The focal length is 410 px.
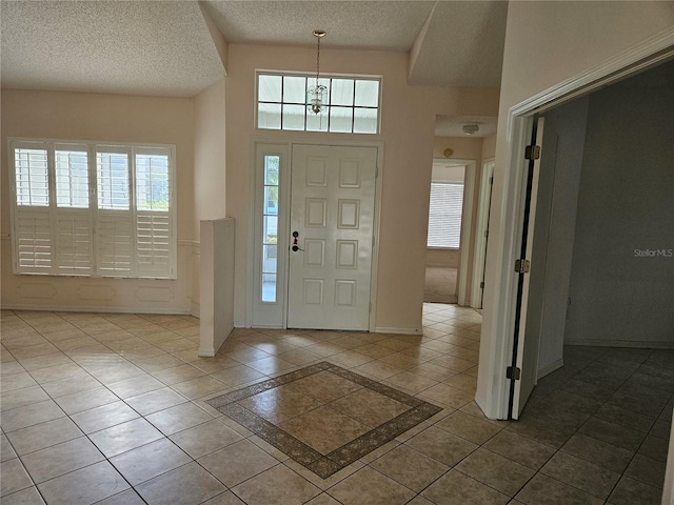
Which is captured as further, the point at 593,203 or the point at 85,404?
the point at 593,203

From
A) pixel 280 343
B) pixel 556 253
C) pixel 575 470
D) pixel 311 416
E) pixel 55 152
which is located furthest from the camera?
pixel 55 152

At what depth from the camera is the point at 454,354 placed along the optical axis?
4.18m

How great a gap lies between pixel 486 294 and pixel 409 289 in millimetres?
1689

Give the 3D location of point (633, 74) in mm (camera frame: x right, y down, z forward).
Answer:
(1294, -779, 1797)

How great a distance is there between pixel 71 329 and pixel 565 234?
5.06 meters

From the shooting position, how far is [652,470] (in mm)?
2318

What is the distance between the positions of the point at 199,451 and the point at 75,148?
14.1 ft

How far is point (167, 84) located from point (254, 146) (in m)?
1.28

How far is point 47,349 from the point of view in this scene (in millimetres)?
3877

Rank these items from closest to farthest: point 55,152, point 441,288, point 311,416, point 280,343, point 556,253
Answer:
point 311,416 → point 556,253 → point 280,343 → point 55,152 → point 441,288

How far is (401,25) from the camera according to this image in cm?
382

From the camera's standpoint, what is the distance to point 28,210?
16.6ft

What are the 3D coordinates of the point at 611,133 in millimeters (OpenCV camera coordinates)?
(2892, -1260, 4340)

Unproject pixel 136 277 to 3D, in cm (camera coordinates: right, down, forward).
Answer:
(-253, 31, 519)

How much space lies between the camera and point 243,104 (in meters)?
4.44

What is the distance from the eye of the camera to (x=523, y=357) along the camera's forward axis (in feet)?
9.32

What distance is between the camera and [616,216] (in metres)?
4.43

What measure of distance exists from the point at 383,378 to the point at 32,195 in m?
4.76

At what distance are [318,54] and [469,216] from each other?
10.6ft

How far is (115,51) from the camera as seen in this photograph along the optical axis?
4027 millimetres

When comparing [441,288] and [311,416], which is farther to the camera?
[441,288]

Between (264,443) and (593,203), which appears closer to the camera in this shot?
(264,443)
